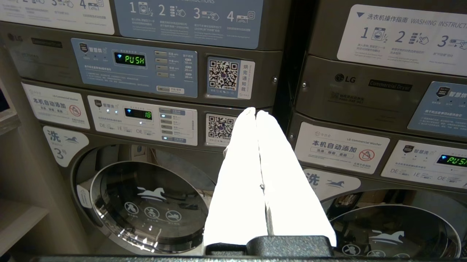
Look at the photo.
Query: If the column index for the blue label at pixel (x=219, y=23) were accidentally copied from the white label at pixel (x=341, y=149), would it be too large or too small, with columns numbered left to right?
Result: too large
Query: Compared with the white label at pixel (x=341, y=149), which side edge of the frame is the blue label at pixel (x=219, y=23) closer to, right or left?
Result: left
